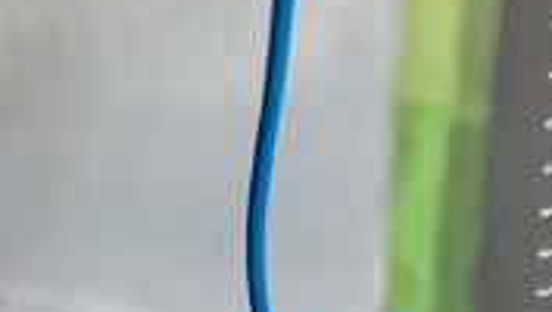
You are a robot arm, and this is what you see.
Question: How far into the scene is the surface at x=378, y=113, counting from the camera?
Answer: Close to 40.8 centimetres.

Question: Tell me: the surface at x=107, y=88 or the surface at x=506, y=213, which is nearer the camera?
Answer: The surface at x=506, y=213, by the look of it.

Question: Please report the distance between the lens and the surface at x=194, y=310.
Answer: 49.9 centimetres from the camera.

Question: How far does the camera sit from the surface at x=54, y=17?
Answer: 46.2 centimetres or so.

